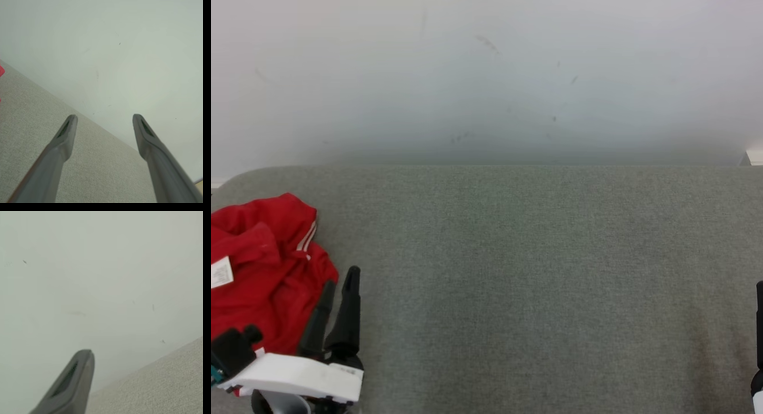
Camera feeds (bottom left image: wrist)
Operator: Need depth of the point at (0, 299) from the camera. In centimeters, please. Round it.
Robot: Around 72 centimetres.
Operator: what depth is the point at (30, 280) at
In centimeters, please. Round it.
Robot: Around 69 centimetres.
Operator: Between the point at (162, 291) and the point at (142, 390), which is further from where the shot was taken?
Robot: The point at (162, 291).
